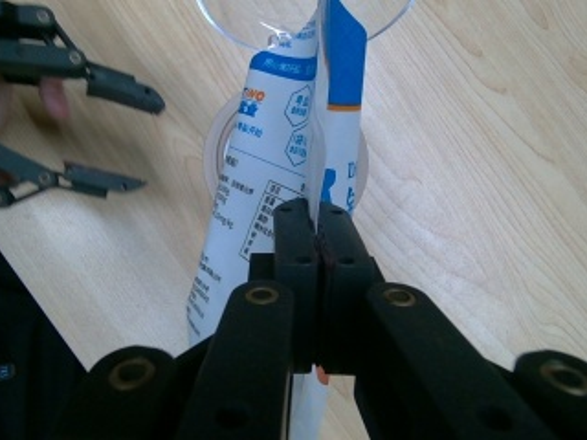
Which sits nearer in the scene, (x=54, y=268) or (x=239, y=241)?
(x=239, y=241)

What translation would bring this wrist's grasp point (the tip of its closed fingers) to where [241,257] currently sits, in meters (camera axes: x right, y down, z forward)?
(-0.022, 0.007, 0.031)

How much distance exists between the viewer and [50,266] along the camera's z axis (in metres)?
0.259

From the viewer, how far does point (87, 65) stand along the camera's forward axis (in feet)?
0.655

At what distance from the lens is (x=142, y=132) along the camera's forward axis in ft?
0.884

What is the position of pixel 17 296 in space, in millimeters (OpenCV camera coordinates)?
(-208, 57, 288)

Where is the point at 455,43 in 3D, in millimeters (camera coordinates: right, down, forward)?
(121, -132, 302)

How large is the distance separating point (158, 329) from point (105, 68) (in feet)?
0.546

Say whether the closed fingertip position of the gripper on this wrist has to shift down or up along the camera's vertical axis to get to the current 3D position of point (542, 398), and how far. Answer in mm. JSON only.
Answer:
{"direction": "down", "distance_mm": 18}

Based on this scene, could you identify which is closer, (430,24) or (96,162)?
(96,162)

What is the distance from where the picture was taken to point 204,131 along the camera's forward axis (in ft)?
0.903

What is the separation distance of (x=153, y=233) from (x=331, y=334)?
213mm

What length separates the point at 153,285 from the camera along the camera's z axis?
26.7 centimetres

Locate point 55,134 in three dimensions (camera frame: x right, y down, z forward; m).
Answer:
(-0.161, -0.058, 0.262)

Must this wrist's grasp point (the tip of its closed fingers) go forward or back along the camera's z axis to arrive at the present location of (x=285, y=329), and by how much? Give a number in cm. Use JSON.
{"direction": "back", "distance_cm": 4.8}

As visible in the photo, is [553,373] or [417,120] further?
[417,120]

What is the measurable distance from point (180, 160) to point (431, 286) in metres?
0.201

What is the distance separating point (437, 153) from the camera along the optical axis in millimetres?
298

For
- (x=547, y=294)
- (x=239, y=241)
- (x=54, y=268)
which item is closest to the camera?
(x=239, y=241)

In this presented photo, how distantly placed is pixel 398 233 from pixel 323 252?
216mm

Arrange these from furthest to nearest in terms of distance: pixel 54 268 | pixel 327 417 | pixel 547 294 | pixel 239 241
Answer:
pixel 547 294, pixel 327 417, pixel 54 268, pixel 239 241

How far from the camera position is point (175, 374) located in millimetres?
58

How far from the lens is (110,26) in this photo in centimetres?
26.9

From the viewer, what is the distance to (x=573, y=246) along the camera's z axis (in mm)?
311

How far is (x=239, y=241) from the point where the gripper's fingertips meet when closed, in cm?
4.1

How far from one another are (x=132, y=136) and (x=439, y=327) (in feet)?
0.833

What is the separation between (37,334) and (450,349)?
327 millimetres
